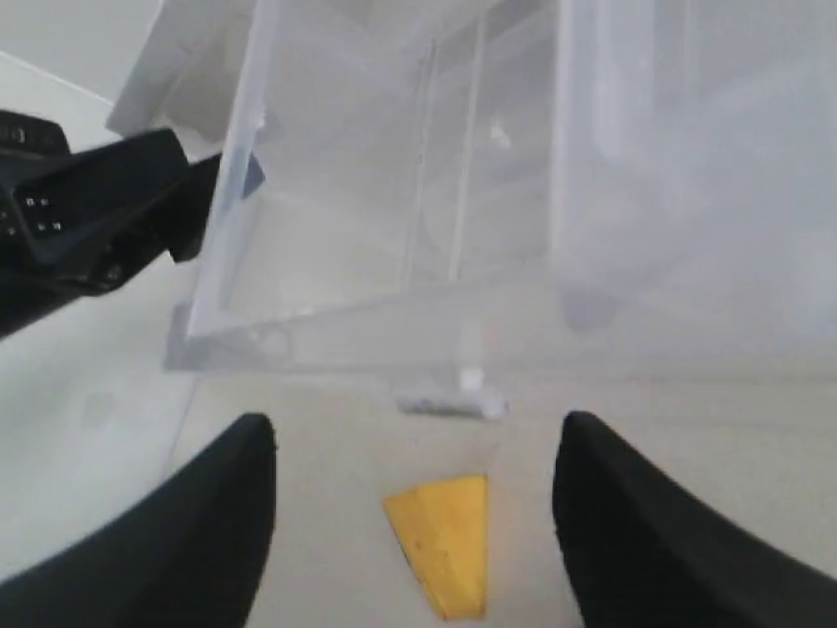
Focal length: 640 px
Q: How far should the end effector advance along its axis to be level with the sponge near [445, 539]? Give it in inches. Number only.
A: 6
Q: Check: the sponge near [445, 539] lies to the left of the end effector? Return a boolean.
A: false
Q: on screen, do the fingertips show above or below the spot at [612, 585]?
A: above
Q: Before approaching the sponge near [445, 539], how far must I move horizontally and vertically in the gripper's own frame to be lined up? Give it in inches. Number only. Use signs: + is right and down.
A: [1, 6]
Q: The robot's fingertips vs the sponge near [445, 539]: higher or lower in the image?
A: higher
